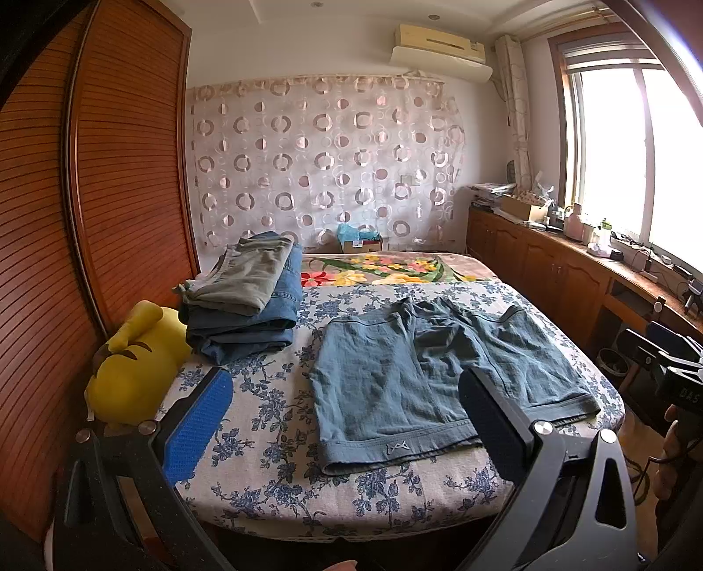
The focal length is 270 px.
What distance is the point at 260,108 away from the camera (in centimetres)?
161.9

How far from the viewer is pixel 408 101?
166.4 cm

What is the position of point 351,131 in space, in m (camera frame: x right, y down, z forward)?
(0.051, -1.228, 1.768)

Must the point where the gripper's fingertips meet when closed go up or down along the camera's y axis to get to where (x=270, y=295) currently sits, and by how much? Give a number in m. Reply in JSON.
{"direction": "up", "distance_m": 0.034}

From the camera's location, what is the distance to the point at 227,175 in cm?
182.8

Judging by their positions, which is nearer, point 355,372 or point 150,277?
point 355,372

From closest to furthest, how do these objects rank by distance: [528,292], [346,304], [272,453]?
[272,453] < [346,304] < [528,292]

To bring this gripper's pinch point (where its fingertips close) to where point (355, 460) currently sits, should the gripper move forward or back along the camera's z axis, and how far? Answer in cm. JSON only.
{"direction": "forward", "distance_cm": 8.4}

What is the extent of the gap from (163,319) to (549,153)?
7.864ft

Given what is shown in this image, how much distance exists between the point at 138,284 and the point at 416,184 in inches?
76.92

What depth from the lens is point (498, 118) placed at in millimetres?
1704

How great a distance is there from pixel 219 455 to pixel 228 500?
0.184 feet

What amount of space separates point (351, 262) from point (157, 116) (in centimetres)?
119.4

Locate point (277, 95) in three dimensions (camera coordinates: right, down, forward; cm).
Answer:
(-50.7, -150.1, 158.9)

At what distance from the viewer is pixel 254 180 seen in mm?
1871

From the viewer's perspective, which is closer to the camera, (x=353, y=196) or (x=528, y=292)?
(x=528, y=292)

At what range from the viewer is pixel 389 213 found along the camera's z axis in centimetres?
206.6

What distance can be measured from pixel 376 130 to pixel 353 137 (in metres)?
0.191

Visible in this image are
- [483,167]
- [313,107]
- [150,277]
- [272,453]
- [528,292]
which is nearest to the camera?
[272,453]

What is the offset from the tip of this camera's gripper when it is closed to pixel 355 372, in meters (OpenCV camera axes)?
(0.014, 0.065, 0.212)

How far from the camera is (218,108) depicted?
1570 millimetres

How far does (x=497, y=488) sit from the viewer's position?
0.591ft

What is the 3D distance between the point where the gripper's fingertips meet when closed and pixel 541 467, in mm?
100

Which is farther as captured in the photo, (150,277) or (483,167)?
(483,167)

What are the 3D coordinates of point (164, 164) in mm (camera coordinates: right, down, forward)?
(-746, -542, 842)

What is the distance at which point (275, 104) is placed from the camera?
162.2cm

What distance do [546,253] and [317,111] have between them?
1.846 meters
